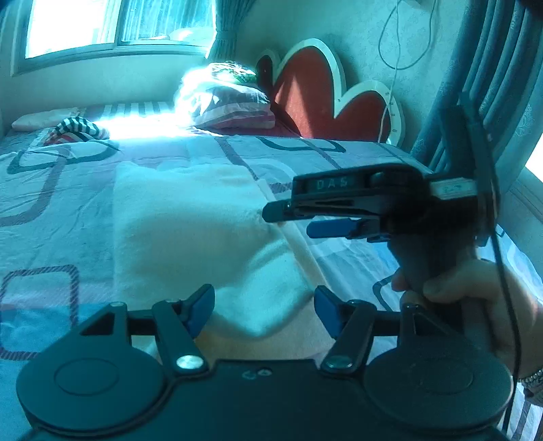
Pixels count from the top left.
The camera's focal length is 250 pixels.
Between pixel (348,350) and pixel (259,89), the lens is nearest to pixel (348,350).
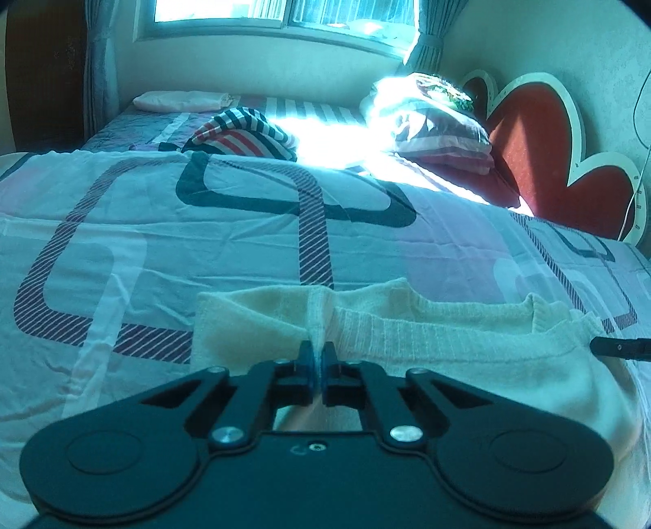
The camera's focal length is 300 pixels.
Between pixel (422,205) and pixel (477,40), the lens is nearest to pixel (422,205).
